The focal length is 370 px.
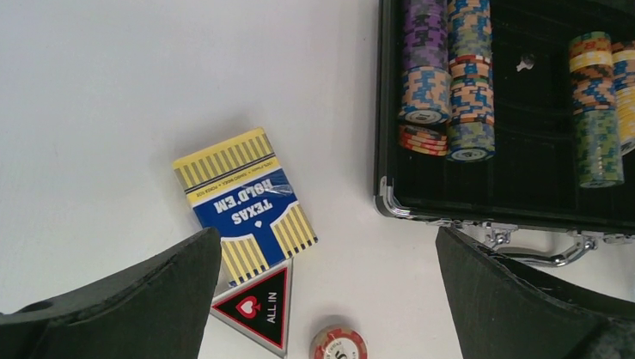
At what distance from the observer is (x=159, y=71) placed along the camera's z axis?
0.275m

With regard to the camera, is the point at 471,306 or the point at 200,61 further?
the point at 200,61

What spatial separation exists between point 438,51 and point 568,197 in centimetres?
18.8

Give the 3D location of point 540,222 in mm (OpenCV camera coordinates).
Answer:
(186, 36, 296)

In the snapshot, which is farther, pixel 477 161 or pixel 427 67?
pixel 477 161

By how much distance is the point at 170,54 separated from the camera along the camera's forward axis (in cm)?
28.0

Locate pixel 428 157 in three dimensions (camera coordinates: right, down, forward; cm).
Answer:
(8.9, -1.7, 29.2)

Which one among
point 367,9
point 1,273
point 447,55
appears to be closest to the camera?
point 1,273

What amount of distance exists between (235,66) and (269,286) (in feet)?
0.555

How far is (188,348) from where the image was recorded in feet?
0.375

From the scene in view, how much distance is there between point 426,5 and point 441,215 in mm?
169

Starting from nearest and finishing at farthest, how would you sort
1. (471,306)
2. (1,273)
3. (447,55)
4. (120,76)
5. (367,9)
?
(471,306) < (1,273) < (120,76) < (447,55) < (367,9)

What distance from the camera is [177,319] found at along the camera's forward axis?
0.351ft

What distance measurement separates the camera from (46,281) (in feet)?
0.756

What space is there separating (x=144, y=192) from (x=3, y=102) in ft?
0.333

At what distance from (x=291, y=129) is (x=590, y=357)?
0.255 m

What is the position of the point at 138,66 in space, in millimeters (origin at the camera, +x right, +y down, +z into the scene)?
(-128, -81, 272)

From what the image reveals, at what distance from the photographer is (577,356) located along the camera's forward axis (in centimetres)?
6.1

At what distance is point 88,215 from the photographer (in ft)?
0.801

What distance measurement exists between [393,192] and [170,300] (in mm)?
190

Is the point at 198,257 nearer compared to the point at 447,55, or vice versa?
the point at 198,257

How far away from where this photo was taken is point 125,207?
251mm

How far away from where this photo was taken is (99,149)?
25.4cm
